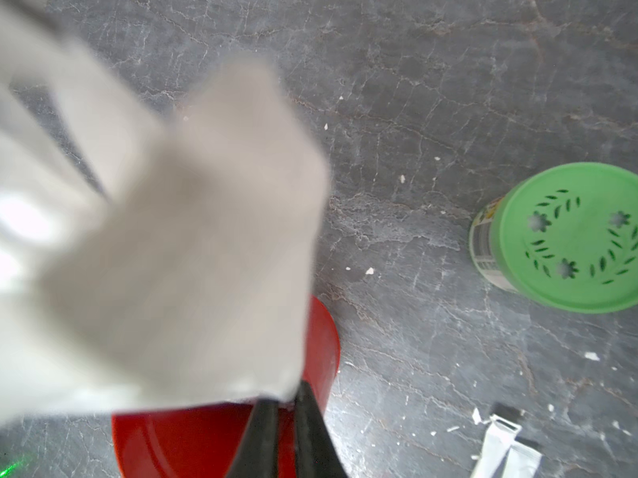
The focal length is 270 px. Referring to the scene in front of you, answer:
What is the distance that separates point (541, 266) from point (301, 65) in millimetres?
209

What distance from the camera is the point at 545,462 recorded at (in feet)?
0.600

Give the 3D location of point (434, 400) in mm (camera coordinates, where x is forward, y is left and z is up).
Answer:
(194, -78, -104)

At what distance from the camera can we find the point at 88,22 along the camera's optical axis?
27.1cm

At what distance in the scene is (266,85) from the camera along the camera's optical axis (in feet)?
0.747

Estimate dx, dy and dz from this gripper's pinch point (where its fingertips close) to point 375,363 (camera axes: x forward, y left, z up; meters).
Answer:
(0.107, -0.050, -0.035)

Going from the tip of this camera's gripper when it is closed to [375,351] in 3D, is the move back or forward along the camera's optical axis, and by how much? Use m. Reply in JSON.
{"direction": "forward", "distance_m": 0.108}

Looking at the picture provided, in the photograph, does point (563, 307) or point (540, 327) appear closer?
point (563, 307)

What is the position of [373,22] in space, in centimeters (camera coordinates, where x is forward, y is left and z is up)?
(21.5, -4.2, 15.8)

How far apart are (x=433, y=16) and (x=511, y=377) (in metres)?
0.241

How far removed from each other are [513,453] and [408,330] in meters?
0.089

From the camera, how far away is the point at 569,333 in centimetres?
18.5

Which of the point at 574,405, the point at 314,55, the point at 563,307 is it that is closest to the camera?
the point at 563,307

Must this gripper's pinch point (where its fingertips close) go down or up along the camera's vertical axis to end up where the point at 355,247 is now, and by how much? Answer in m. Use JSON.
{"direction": "up", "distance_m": 0.045}

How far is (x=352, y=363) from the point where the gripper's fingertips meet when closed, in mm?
120

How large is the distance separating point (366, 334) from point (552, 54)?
21.5 centimetres

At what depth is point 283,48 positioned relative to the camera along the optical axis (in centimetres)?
22.8

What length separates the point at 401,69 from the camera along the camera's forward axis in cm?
21.0

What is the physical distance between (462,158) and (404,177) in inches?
1.54

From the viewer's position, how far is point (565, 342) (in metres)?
0.185

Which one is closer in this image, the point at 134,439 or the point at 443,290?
the point at 134,439

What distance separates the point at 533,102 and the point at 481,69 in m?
0.040

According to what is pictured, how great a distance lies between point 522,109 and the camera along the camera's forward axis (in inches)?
7.70

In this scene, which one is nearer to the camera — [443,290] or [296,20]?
[443,290]

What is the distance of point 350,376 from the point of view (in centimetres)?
20.4

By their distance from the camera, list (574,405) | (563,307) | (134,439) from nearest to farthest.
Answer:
(134,439)
(563,307)
(574,405)

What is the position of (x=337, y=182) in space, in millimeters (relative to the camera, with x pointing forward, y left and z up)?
(214, -13, 42)
